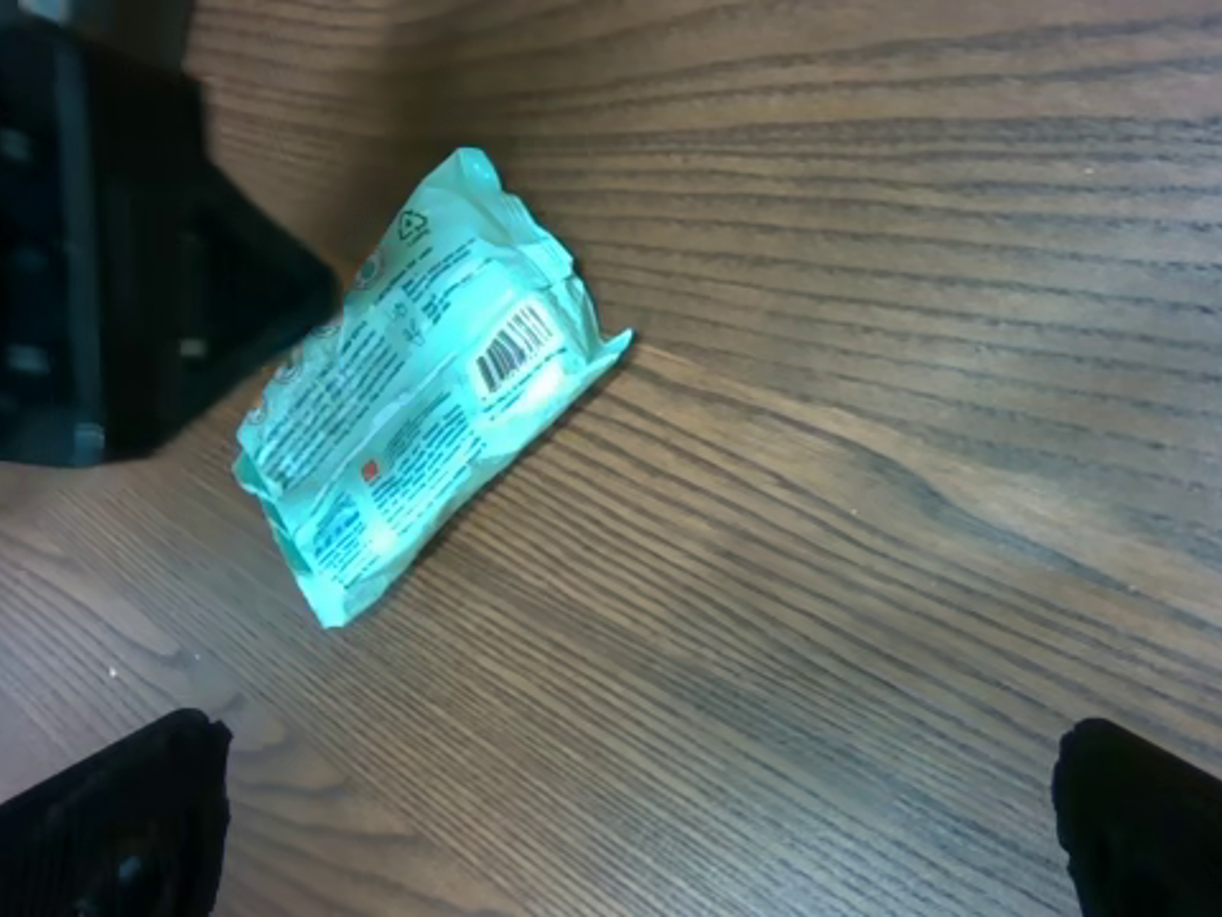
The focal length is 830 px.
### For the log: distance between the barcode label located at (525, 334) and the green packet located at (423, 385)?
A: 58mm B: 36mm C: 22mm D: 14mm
B

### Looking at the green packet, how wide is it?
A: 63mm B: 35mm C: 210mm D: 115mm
A

